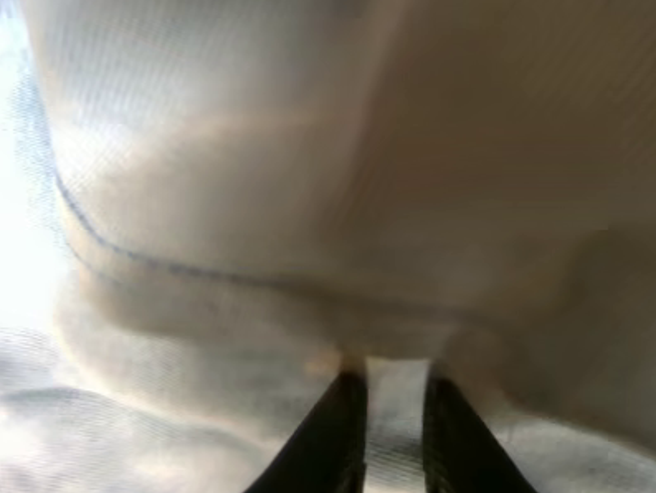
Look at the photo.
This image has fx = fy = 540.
**sideways offset the fabric near (529,111) vs gripper
Measure in millimeters. Use a full sentence.**
With respect to the gripper tips, the lateral displacement of the fabric near (529,111) is 19 mm to the right.

**To aim at the fabric near (529,111), must I shift up or down in what my camera sees? Use a full sentence.**
To be aimed dead at the fabric near (529,111), I should move in my camera view up.

